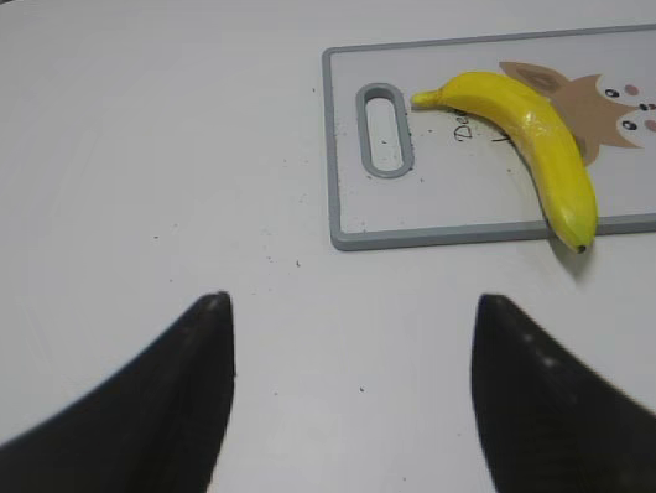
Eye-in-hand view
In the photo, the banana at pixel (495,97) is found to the right of the gripper.
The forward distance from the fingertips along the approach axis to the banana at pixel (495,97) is 37 centimeters.
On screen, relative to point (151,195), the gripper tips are lower.
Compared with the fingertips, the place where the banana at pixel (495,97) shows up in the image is higher.
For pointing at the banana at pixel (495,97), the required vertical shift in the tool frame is down.
